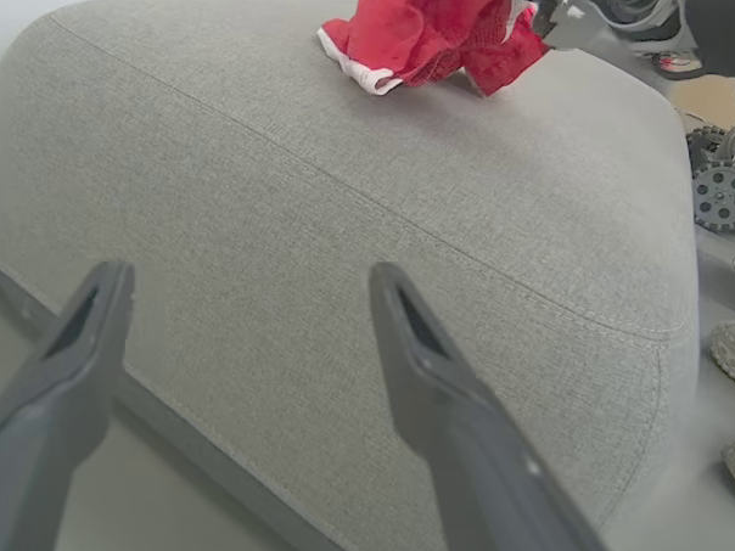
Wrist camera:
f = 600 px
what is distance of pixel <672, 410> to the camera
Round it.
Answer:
About 36 centimeters.
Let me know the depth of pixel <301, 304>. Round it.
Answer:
Close to 36 centimeters.
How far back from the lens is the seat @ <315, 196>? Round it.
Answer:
Its depth is about 36 centimeters.
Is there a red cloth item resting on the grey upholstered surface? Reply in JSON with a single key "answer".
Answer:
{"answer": "yes"}
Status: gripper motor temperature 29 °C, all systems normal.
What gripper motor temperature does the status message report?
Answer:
The status message reports a gripper motor temperature of 29 °C.
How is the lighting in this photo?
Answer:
The scene is brightly and fairly evenly lit, with soft shadows.
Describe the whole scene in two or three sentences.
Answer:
A grey upholstered piece of furniture with stitched seams fills most of the view, with a crumpled red and white cloth on top near the upper edge. Two grey gripper fingers reach in from the bottom, and another dark mechanical part is at the top right beside the cloth. Some other objects are partly visible along the right edge, including a grey disc with holes in it.
